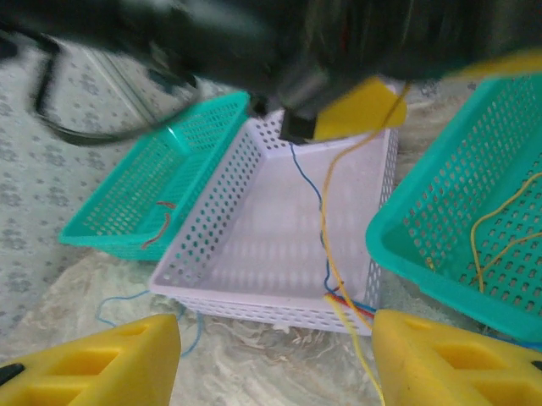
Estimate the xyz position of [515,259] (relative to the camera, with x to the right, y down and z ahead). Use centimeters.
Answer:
(22.4, 5.2, 30.2)

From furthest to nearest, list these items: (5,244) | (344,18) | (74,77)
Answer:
(74,77), (5,244), (344,18)

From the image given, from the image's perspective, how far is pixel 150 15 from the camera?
10.4 centimetres

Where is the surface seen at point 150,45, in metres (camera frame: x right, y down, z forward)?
(-0.041, -0.053, 0.110)

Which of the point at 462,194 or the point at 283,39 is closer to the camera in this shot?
the point at 283,39

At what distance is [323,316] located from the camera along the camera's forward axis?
304 mm

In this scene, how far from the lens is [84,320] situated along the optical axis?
0.53 metres

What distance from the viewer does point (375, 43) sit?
88 millimetres

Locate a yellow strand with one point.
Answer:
(328, 245)

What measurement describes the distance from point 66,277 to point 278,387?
0.52 meters

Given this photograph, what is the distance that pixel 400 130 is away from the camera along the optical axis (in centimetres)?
50.8

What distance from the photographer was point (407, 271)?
23.1 centimetres

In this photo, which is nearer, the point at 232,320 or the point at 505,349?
the point at 505,349

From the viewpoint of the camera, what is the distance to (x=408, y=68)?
85 millimetres

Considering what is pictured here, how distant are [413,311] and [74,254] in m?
0.72

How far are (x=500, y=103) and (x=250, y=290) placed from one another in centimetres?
34.8

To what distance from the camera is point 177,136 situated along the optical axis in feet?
2.41

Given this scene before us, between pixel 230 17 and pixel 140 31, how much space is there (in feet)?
0.10

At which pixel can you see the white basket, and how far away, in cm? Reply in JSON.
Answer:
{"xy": [202, 254], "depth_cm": 45.5}

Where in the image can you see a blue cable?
(310, 183)
